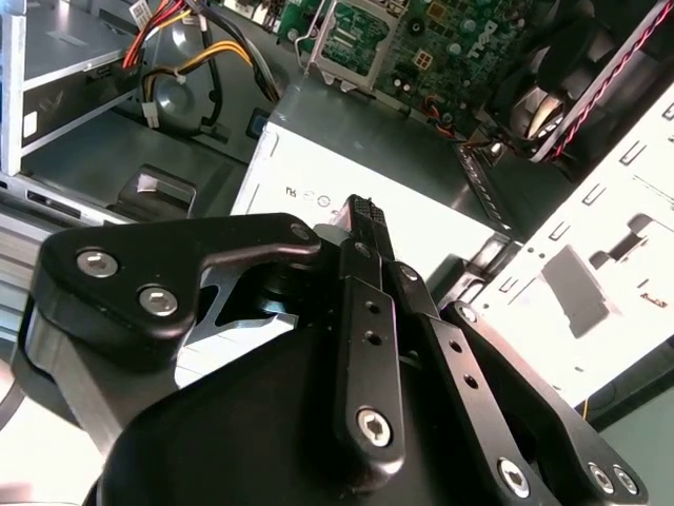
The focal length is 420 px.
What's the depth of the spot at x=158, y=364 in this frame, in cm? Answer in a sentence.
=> The camera is separated from the spot at x=158, y=364 by 7.1 cm.
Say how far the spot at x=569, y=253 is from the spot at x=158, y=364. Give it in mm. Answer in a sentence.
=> In the real scene, the spot at x=569, y=253 and the spot at x=158, y=364 are separated by 341 mm, point to point.
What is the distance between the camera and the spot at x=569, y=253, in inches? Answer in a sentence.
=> Looking through the camera, the spot at x=569, y=253 is about 13.1 in away.
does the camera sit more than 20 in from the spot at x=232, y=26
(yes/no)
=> No.
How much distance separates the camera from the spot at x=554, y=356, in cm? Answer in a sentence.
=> The spot at x=554, y=356 lies at roughly 49.3 cm from the camera.
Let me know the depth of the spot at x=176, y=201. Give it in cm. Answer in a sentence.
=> The camera is separated from the spot at x=176, y=201 by 22.0 cm.
